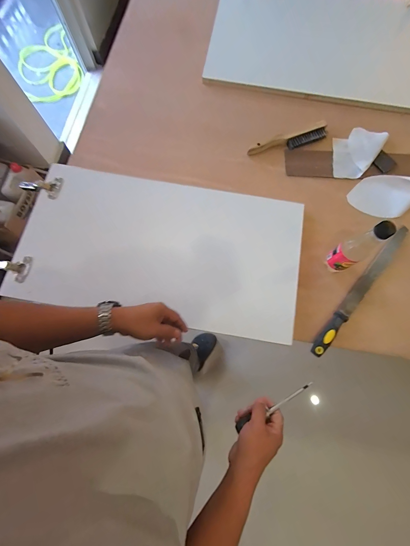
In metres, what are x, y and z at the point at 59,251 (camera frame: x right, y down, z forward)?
(-0.358, -0.052, 0.644)

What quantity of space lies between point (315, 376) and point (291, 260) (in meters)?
0.704

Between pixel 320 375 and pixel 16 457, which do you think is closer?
pixel 16 457

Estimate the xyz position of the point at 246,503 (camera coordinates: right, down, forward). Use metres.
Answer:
(0.061, 0.333, 0.369)

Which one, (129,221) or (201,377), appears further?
(201,377)

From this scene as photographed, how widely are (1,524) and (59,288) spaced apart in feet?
1.722

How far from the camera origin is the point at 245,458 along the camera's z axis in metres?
0.401

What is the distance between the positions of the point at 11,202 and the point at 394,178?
5.462 ft

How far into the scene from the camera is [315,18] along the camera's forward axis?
3.099ft

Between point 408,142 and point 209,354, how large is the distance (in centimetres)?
109.6

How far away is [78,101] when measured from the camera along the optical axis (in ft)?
5.963

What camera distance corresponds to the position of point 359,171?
27.10 inches

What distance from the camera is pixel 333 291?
0.611 metres

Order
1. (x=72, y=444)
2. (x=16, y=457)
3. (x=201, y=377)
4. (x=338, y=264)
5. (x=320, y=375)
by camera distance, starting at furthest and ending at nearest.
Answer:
(x=201, y=377)
(x=320, y=375)
(x=338, y=264)
(x=72, y=444)
(x=16, y=457)

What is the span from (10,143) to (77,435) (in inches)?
64.89

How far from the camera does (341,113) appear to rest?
0.740 metres

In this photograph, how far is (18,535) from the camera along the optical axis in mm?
164

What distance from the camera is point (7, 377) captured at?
21.7cm

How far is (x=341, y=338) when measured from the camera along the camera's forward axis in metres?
0.595

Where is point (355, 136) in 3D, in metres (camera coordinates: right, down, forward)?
(0.429, -0.387, 0.718)

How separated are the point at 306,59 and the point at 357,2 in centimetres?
21.1

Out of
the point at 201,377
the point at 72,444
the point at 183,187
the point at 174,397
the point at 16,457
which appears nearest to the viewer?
the point at 16,457

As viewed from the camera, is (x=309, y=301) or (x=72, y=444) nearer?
(x=72, y=444)
